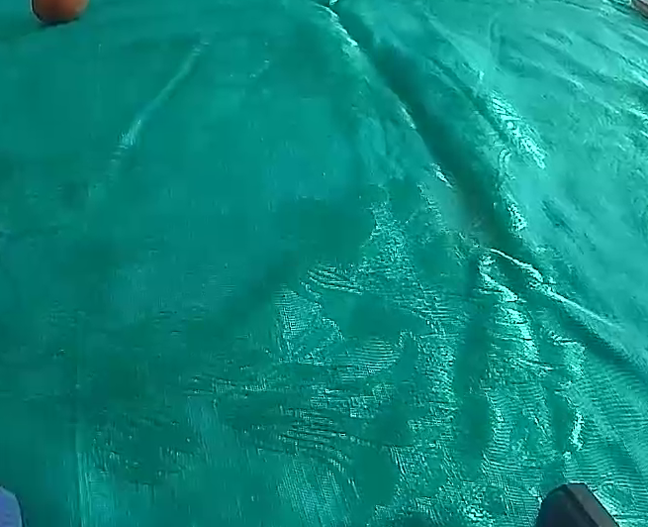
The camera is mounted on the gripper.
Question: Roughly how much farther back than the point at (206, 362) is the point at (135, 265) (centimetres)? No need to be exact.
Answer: 2 centimetres

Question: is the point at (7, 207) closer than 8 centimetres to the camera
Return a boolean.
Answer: false

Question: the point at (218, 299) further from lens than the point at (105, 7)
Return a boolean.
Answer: false

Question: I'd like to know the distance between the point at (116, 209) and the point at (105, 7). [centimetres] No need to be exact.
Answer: 20 centimetres

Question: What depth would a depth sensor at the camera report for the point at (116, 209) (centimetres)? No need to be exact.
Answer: 17 centimetres

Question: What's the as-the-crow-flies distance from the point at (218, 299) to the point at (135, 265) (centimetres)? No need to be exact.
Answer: 3 centimetres

